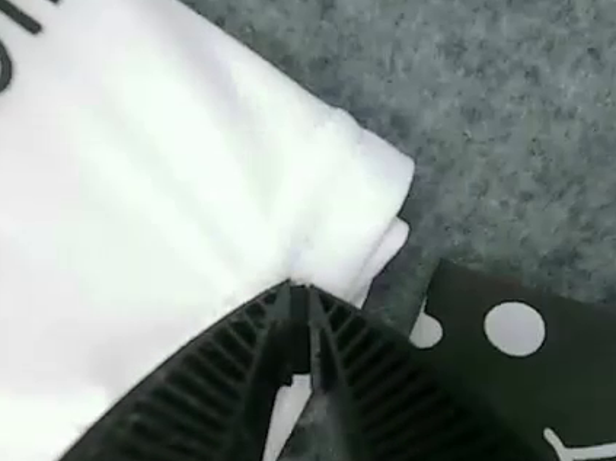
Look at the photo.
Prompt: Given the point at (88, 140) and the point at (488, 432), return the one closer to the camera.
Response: The point at (488, 432).

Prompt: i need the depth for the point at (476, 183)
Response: 12.7 cm.

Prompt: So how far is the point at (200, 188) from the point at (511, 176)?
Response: 5.9 cm.

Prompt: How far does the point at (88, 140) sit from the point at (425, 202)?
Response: 6.2 cm.

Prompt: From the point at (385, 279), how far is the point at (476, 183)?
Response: 2.6 cm.

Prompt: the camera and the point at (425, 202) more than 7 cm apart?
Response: Yes.

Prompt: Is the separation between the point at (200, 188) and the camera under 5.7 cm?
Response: No.

